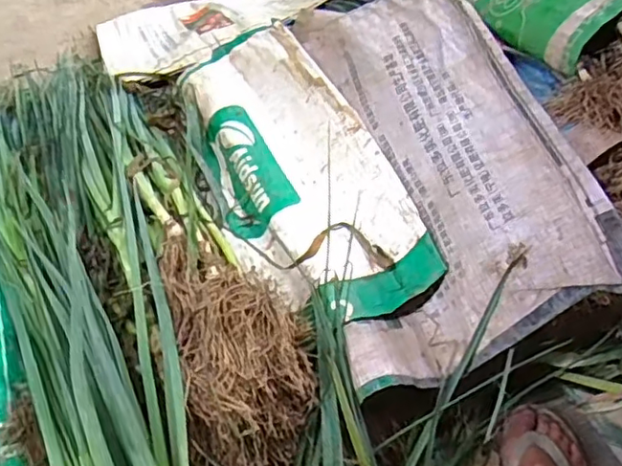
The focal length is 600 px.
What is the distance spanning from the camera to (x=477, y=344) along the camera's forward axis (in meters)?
0.639

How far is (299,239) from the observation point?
72.1 centimetres

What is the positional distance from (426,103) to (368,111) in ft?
0.283

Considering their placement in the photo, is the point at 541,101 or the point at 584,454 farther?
the point at 584,454

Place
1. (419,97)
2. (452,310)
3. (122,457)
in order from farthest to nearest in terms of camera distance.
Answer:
1. (419,97)
2. (452,310)
3. (122,457)

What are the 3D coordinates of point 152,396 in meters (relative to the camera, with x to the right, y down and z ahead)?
(-0.153, 0.158, 0.587)

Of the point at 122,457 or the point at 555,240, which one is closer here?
the point at 122,457

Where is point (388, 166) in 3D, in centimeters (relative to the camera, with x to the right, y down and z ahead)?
(9.7, -8.3, 75.7)

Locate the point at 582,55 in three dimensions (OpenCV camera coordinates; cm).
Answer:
(30.1, -19.7, 66.1)

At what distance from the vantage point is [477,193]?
2.158 ft

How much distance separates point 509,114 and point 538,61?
3.84 inches

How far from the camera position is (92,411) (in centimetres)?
54.3

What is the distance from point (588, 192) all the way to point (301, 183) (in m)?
0.366

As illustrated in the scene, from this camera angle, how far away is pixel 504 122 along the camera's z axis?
2.220 ft

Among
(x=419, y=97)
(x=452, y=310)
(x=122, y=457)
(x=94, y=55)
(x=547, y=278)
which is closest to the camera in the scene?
(x=122, y=457)

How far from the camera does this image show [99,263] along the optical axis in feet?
2.448

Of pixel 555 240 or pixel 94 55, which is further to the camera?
pixel 94 55

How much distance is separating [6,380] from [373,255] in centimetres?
43.5

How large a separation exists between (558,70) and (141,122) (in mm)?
591

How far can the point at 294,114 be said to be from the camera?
0.887 meters

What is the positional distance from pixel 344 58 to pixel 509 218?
371mm

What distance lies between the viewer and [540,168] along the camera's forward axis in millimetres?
633

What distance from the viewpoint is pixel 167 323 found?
0.631m
